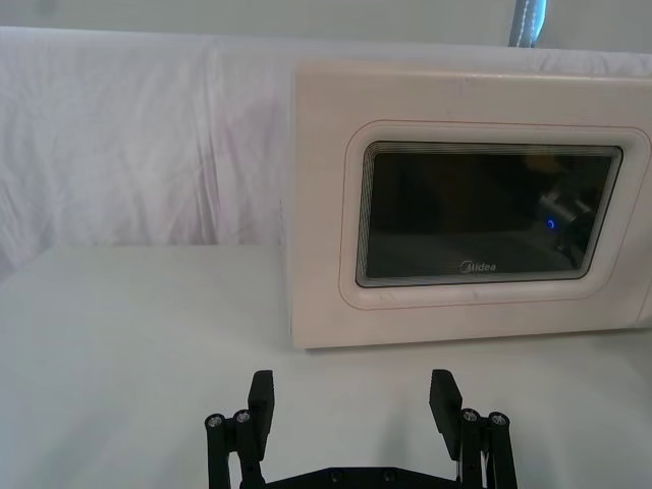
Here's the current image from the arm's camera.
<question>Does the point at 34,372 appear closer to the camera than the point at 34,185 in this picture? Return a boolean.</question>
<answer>true</answer>
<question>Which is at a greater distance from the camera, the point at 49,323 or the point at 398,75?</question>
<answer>point at 49,323</answer>
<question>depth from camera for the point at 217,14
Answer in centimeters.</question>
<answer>77.5</answer>
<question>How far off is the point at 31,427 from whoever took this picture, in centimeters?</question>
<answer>29.6</answer>
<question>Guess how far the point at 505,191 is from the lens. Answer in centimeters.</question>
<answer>33.9</answer>
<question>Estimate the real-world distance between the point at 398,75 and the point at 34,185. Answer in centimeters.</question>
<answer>60.9</answer>
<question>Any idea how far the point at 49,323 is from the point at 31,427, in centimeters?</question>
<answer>15.0</answer>
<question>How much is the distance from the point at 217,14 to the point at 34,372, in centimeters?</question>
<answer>70.2</answer>
